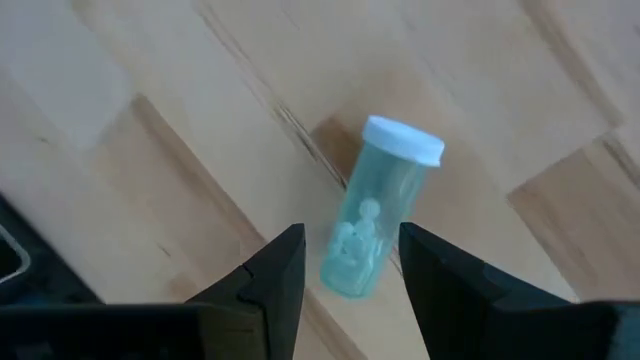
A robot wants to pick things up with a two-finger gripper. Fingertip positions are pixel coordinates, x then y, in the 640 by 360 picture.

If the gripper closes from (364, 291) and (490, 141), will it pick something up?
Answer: No

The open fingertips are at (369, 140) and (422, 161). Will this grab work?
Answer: No

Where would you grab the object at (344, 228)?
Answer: [[289, 279], [440, 103]]

